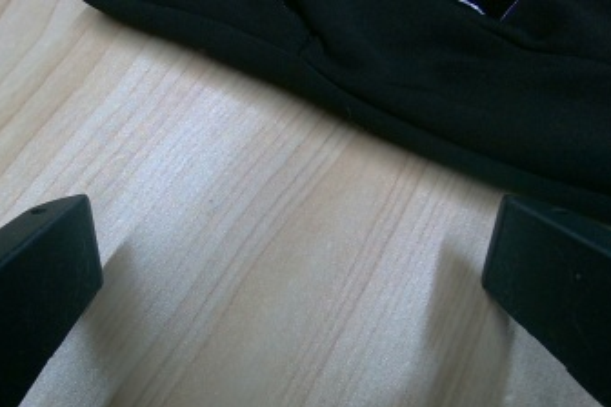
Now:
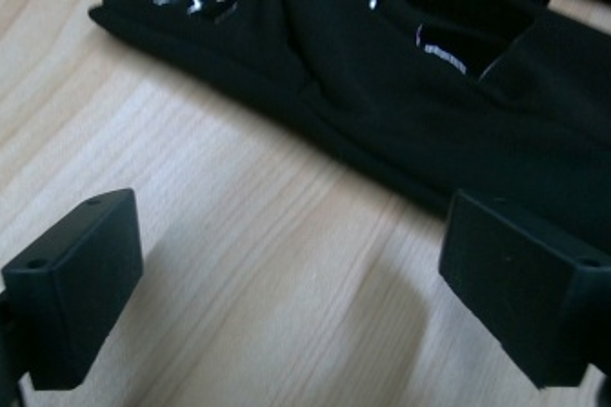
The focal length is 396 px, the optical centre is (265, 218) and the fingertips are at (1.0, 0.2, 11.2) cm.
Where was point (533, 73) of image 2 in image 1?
[561, 9]
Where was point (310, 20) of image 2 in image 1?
out of view
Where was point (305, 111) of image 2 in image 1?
[309, 72]
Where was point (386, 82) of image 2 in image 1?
[396, 33]
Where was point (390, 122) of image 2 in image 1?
[403, 75]
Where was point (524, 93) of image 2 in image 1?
[551, 32]
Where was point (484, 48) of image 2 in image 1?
out of view
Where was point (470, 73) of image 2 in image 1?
[488, 16]
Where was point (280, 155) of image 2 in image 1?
[286, 121]
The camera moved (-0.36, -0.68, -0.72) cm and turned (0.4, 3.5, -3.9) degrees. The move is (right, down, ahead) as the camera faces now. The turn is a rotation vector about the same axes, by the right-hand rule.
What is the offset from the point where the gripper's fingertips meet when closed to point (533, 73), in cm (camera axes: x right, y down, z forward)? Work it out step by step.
Match in image 1: (561, 9)
Lens distortion: small
Corrected for the turn = (561, 9) rotated by (-0.4, -3.5, 3.9) degrees = (537, 40)
Parallax in y = 40 − 73 = -33 px
Pixels from centre = 40 − 218 = -178 px
Depth = (focal length × move down − pixels from centre × move ahead) ÷ parallax = (396 × (-0.68) − (-178) × (-0.72)) ÷ (-33) = (-269.28 − 128.16) ÷ (-33) = -397.44 ÷ (-33) = 12.0 cm
Right of the camera = (x − centre x) × depth ÷ focal length = (533 − 265) × 12.0 ÷ 396 = 8.1 cm
Down from the camera = (y − centre y) × depth ÷ focal length = (73 − 218) × 12.0 ÷ 396 = -4.4 cm
From the fingertips = (right, down, depth) − fingertips = (8.1, -4.4, 12.0) − (1.0, 0.2, 11.2) = (7.1, -4.6, 0.8) cm
Between the fingers? no
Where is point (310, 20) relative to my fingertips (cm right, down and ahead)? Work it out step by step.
Match in image 1: out of view, so can't triangulate
Depth by eye ≈ 12.4 cm
Right of the camera = (x − centre x) × depth ÷ focal length = (310 − 265) × 12.4 ÷ 396 = 1.4 cm
Down from the camera = (y − centre y) × depth ÷ focal length = (20 − 218) × 12.4 ÷ 396 = -6.2 cm
From the fingertips = (right, down, depth) − fingertips = (1.4, -6.2, 12.4) − (1.0, 0.2, 11.2) = (0.4, -6.4, 1.2) cm
Between the fingers? no
